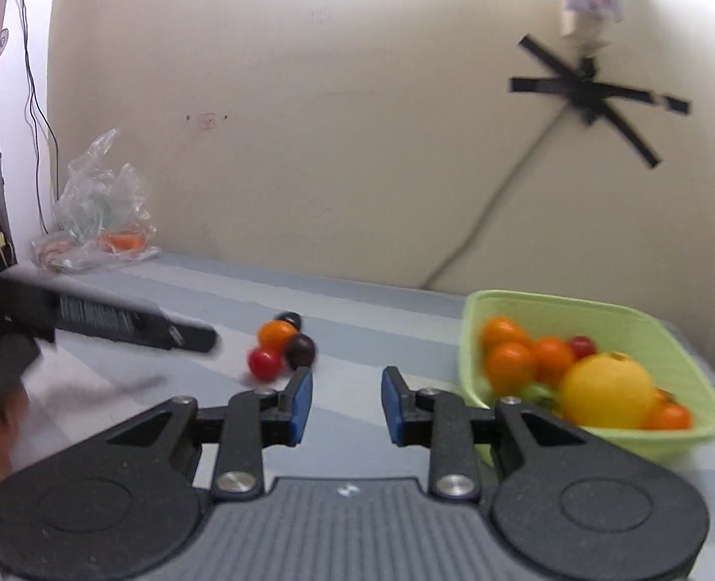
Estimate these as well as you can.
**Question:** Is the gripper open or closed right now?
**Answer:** The gripper is open, with a gap between its two fingers.

**Question:** How far off is the green tray at (x=618, y=311) from the big yellow fruit at (x=606, y=392), in meters? A rough figure will do.
**Answer:** approx. 0.14 m

**Question:** Guess how far the green tray at (x=618, y=311) is from the lens. In meters, please. A rough figure will do.
**Answer:** approx. 0.26 m

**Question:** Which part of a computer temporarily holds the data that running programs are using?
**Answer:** RAM, the main memory

**Question:** Camera-to-big yellow fruit at (x=606, y=392) range, in meters? A rough figure will do.
**Answer:** approx. 0.16 m

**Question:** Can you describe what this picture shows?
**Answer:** A robot gripper faces a striped table with a small cluster of round, fruit-like items, a basket of colourful produce, a clear plastic bag near the wall and another dark arm reaching in from the left.

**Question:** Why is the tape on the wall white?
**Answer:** The tape on the wall is actually black, not white.

